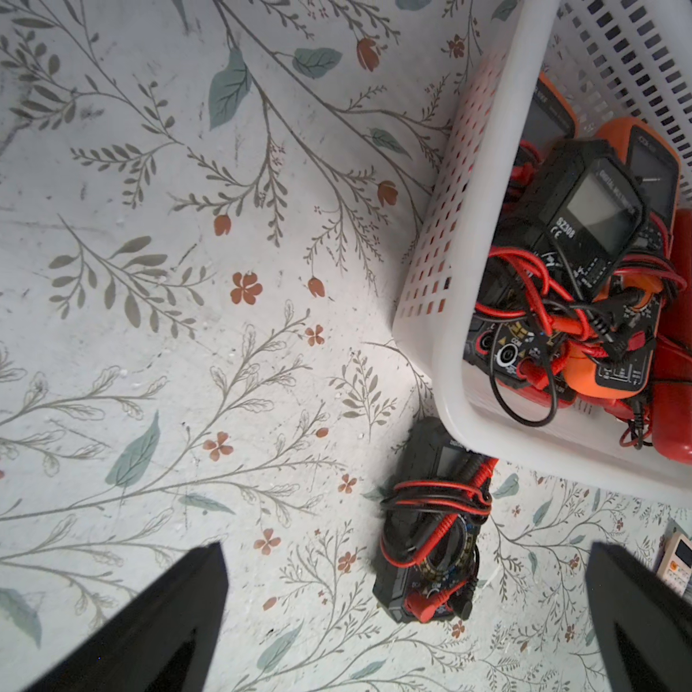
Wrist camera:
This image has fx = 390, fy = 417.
Q1. Forward gap along the tool axis between gripper tips and the white perforated basket @ <626, 56>?
A1. ~9.5 inches

Q2. How much lateral travel brings the tool tip in line with the orange multimeter @ <595, 378>?
A2. right 5.0 inches

Q3. alignment move for the white perforated basket @ <626, 56>?
A3. right 5.8 inches, then up 5.2 inches

